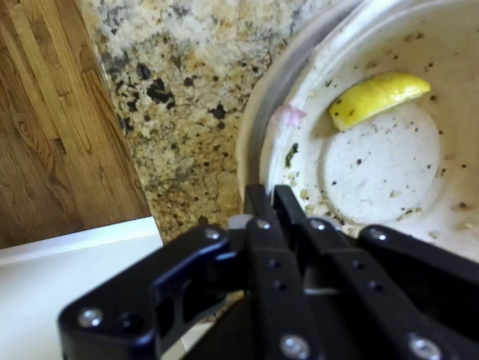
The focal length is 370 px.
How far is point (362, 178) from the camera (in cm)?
22.7
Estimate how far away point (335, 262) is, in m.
0.099
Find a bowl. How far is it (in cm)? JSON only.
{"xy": [415, 173], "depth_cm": 22.6}
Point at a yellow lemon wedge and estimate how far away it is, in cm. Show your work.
Pixel: (391, 88)
Edges: (370, 78), (384, 110)
Span in pixels = sqrt((384 - 370)^2 + (110 - 78)^2) = 35 px
Physical span ≈ 1.9 cm
Distance from the camera = focal length * physical span / span in pixels = 370 * 1.9 / 35 = 20.1 cm
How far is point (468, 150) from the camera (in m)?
0.217
